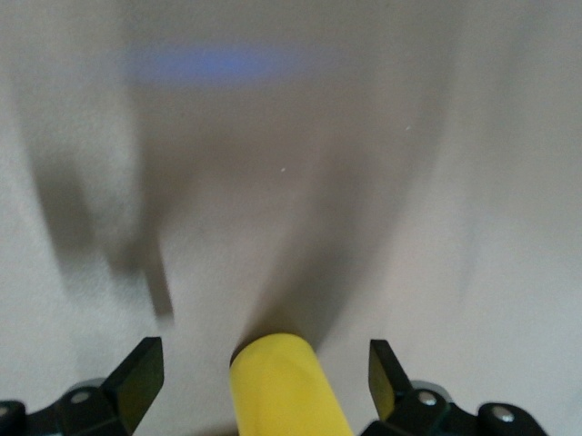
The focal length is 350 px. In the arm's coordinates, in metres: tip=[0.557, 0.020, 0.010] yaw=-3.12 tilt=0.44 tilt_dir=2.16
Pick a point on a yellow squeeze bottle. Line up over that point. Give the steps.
Yellow squeeze bottle: pixel (286, 386)
Where the gripper would land: (263, 321)
Gap right in the picture ≈ 0.004 m
Gap up in the picture ≈ -0.008 m
Picture right, in the arm's axes = (cos(yaw), sin(yaw)) = (cos(-3.12), sin(-3.12)) = (-1.000, -0.022)
Picture up, in the arm's axes = (-sin(yaw), cos(yaw)) = (0.022, -1.000)
Move = gap right × picture right + gap up × picture up = 0.004 × (-1.000, -0.022) + (-0.008) × (0.022, -1.000) = (-0.004, 0.008) m
New position = tip + move = (0.557, 0.020) + (-0.004, 0.008) = (0.553, 0.028) m
Distance to move = √((-0.004)² + 0.008²) = 0.009 m
Lined up before moving (within 0.02 m)? 0.009 < 0.02, so yes
